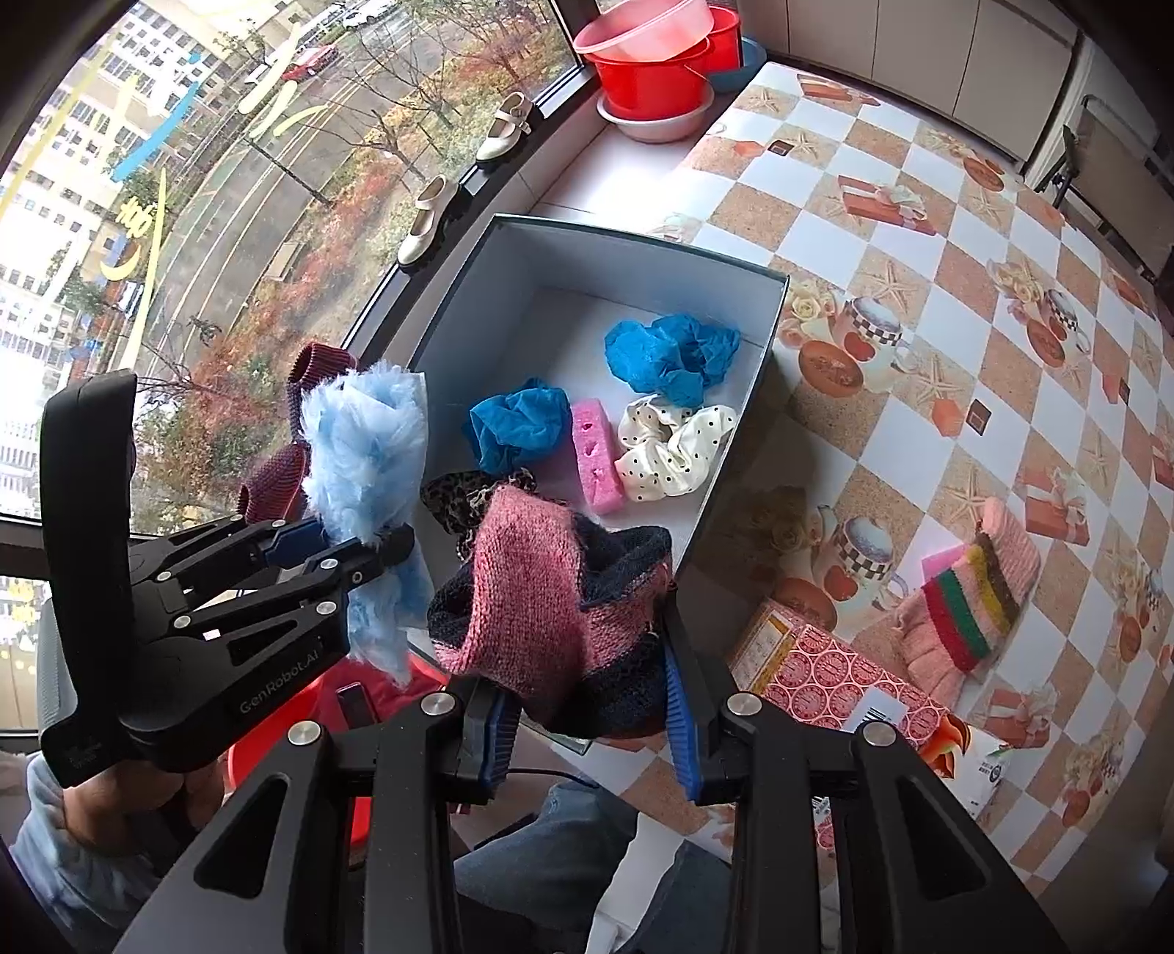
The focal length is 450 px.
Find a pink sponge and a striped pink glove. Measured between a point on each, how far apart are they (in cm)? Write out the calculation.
Pink sponge: pixel (596, 456), depth ≈ 27.8 cm
Striped pink glove: pixel (969, 595), depth ≈ 21.0 cm
Difference in the image plane ≈ 25.4 cm
Depth difference = 27.8 − 21.0 = 6.8 cm
Straight-line distance = √(difference in the image plane² + depth difference²) = √(25.4² + 6.8²) = 26.3 cm
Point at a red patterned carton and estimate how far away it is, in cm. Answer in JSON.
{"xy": [837, 672], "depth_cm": 13.6}
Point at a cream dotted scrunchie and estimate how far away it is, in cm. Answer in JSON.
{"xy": [672, 445], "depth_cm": 25.7}
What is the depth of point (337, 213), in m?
1.83
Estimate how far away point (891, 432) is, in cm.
26.9
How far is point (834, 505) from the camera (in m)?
0.28
